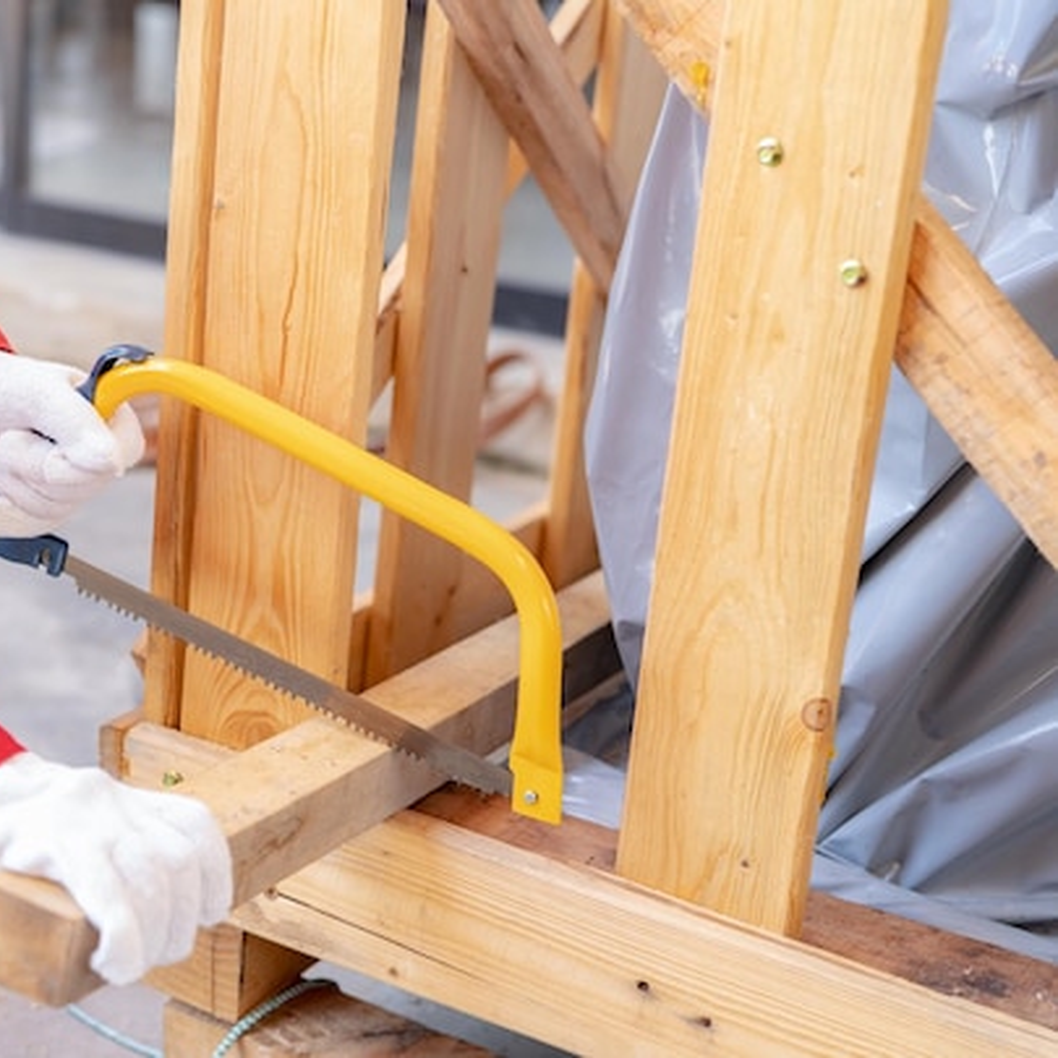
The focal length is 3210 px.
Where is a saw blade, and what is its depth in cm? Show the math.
Pixel: (291, 680)
Edges: (66, 565), (510, 790)
Apparent size = sqrt((510 - 66)^2 + (790 - 565)^2) = 498 px
True size: about 27.3 cm
Depth = focal length * true size / apparent size = 3210 * 27.3 / 498 = 176.0 cm
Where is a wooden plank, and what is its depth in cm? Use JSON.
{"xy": [283, 792], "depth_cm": 165.2}
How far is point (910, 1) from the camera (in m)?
1.518
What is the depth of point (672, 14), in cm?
162.0
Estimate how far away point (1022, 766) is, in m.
1.827
